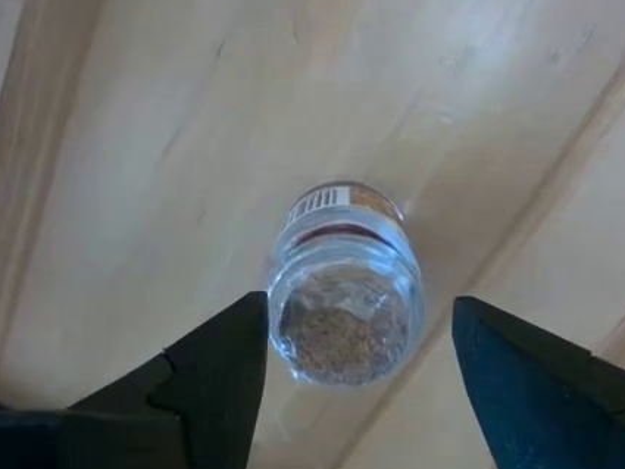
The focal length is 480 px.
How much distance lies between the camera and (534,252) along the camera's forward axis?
0.156 metres

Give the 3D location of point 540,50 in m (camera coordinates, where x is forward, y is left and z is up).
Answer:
(0.133, -0.065, 0.052)

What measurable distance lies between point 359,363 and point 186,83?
0.314 feet

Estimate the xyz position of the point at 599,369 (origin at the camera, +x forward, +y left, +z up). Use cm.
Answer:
(6.9, -4.2, -2.0)

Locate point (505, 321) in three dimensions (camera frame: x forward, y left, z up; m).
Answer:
(0.089, -0.036, -0.016)

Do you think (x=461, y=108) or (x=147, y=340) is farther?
(x=147, y=340)

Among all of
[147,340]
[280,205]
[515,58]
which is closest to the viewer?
[515,58]

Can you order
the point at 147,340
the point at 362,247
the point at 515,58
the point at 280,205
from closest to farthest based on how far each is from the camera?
1. the point at 362,247
2. the point at 515,58
3. the point at 280,205
4. the point at 147,340

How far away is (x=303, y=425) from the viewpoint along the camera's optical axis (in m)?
0.188

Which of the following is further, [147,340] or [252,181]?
[147,340]

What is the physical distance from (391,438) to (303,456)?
3.7cm

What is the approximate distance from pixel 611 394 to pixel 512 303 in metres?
0.105

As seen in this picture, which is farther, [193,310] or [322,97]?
[193,310]

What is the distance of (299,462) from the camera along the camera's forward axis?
19.6 cm

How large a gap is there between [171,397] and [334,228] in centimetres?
6.1

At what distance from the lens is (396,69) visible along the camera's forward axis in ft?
0.450

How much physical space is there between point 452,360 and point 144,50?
0.477 ft

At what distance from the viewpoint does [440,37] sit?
0.133 metres

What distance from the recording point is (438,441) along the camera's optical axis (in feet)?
0.615

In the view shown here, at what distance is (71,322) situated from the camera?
17.6 cm

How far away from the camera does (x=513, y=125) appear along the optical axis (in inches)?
5.55

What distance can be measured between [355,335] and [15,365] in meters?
0.153

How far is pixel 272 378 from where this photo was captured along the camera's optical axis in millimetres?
180
